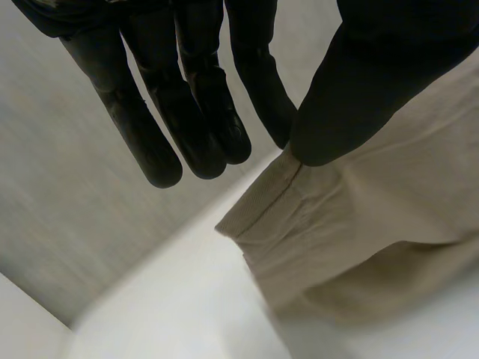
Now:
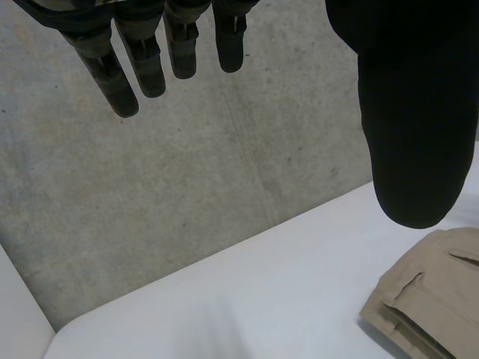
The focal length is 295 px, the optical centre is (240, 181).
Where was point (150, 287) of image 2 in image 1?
[150, 265]
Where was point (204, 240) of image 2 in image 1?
[188, 207]
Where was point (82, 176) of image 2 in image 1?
[50, 177]
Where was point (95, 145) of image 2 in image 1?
[53, 143]
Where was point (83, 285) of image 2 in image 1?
[85, 281]
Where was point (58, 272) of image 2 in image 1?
[56, 276]
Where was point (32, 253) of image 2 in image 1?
[25, 265]
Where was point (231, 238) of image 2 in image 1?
[213, 198]
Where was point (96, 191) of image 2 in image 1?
[69, 188]
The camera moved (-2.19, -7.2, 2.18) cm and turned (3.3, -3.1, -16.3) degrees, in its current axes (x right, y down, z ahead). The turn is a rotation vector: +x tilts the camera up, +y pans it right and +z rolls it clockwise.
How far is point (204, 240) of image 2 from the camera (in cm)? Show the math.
In image 1: (188, 207)
Lens distortion: small
Corrected for the turn = (188, 207) rotated by (-3.3, 3.1, 16.3) degrees = (196, 210)
Shift in y = 210 - 240 = -30 px
Pixels from centre = 210 - 181 = 29 px
Depth = (focal length * move down - pixels from centre * move ahead) / shift = (295 * (-7.2) - 29 * 2.18) / (-30) = (-2124 - 63.22) / (-30) = -2187.22 / (-30) = 72.9 cm
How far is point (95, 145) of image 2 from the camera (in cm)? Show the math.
In image 1: (53, 143)
Lens distortion: small
Corrected for the turn = (53, 143) rotated by (-3.3, 3.1, 16.3) degrees = (91, 114)
Shift in y = 114 - 145 = -31 px
Pixels from centre = 114 - 181 = -67 px
Depth = (focal length * move down - pixels from centre * move ahead) / shift = (295 * (-7.2) - (-67) * 2.18) / (-31) = (-2124 - (-146.06)) / (-31) = -1977.94 / (-31) = 63.8 cm
